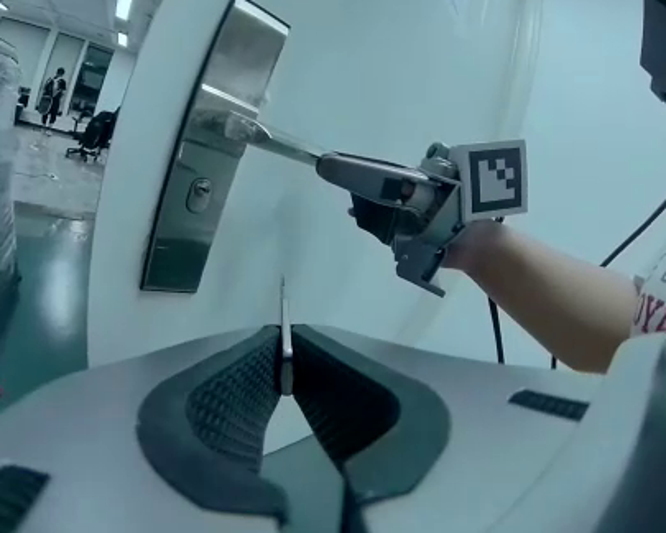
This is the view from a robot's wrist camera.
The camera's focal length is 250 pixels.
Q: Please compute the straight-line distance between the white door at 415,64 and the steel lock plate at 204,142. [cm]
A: 37.4cm
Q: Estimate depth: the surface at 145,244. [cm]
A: 21.3cm
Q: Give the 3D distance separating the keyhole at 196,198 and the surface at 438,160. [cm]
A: 24.3cm
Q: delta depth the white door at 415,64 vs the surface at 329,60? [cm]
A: 9.5cm
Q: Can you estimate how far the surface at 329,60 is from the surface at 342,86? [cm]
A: 4.0cm
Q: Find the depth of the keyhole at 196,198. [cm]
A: 22.2cm
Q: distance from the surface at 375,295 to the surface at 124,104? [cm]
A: 59.2cm
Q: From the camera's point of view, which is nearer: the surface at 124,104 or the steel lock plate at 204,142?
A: the surface at 124,104
